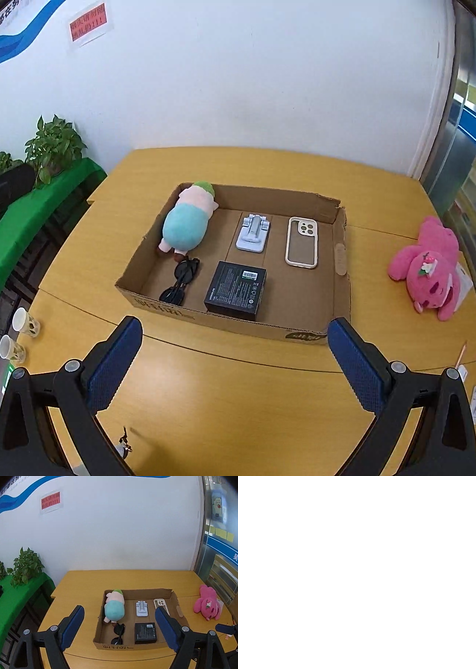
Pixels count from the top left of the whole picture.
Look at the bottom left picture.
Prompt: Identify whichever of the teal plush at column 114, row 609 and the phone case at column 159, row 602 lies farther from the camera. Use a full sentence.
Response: Ranking the teal plush at column 114, row 609 and the phone case at column 159, row 602 by depth, the farther comes out as the phone case.

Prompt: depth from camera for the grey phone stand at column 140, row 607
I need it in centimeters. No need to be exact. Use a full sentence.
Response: The grey phone stand at column 140, row 607 appears at a camera distance of 58 centimeters.

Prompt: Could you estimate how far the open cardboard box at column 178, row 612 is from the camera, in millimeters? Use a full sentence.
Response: In this image, the depth of the open cardboard box at column 178, row 612 is roughly 469 millimeters.

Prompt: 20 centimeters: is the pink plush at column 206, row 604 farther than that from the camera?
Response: yes

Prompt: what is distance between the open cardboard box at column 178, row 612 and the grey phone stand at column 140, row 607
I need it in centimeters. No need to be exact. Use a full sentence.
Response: The straight-line distance between the open cardboard box at column 178, row 612 and the grey phone stand at column 140, row 607 is 22 centimeters.

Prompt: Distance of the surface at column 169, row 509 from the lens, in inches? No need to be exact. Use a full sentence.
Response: The surface at column 169, row 509 lies at roughly 27 inches from the camera.

